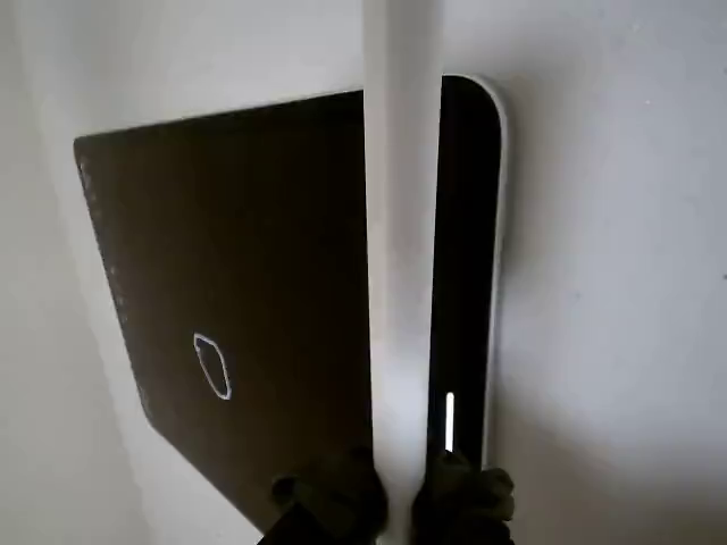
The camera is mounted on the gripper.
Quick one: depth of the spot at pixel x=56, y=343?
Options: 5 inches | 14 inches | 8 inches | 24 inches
14 inches
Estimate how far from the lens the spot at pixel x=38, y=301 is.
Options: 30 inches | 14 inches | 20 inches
14 inches
